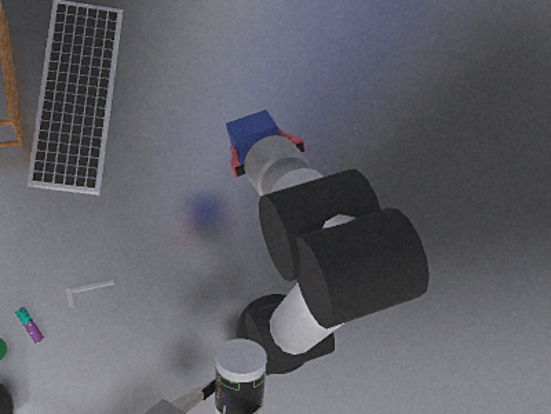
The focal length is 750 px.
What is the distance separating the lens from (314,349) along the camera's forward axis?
47.79 inches

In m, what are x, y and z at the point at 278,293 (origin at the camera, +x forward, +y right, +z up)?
(1.376, 0.006, -0.158)

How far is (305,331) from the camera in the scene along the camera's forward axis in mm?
1034

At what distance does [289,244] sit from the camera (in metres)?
0.843

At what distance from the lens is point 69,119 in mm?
1330

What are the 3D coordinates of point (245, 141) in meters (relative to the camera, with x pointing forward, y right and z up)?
(1.069, -0.043, 0.094)

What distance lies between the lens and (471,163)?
1.510m

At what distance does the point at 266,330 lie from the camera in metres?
1.191

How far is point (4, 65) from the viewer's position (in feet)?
3.930

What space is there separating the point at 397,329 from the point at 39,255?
26.40 inches

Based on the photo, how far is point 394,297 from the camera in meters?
0.827

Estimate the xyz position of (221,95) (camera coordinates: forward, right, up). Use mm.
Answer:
(1420, -104, 211)

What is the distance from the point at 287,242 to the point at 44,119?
66.7 cm

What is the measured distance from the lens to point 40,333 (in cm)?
125.6
